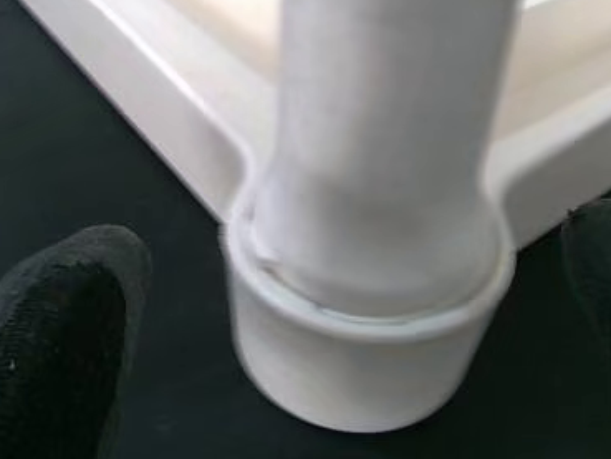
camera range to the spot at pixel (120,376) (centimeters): 8.8
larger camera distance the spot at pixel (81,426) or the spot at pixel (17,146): spot at pixel (17,146)
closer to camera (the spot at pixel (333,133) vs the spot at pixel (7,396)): spot at pixel (7,396)
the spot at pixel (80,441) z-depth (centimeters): 7.5
